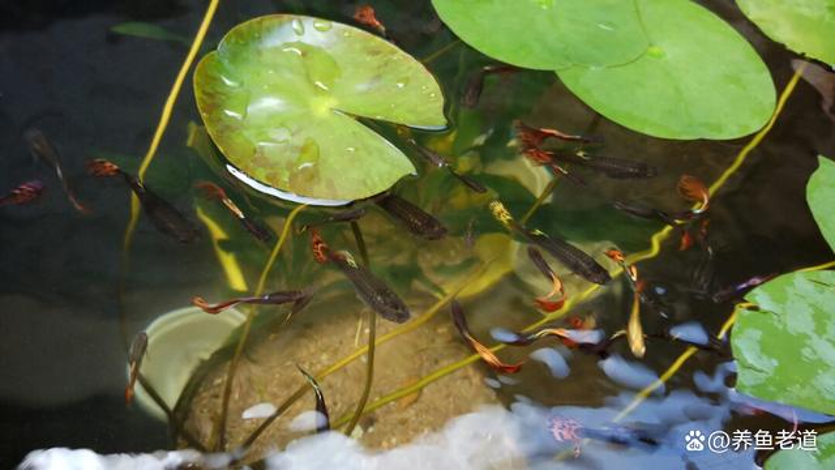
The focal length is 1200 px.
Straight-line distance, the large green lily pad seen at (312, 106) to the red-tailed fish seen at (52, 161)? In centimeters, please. 10.1 cm
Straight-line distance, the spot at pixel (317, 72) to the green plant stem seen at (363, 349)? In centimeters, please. 10.3 cm
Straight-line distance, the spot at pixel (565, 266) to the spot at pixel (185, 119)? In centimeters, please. 15.5 cm
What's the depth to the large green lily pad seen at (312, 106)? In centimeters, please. Looks like 43.3 cm.
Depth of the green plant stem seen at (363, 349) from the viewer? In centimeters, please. About 43.4 cm from the camera.
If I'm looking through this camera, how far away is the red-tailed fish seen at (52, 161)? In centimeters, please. The red-tailed fish seen at (52, 161) sits about 44.8 cm away.
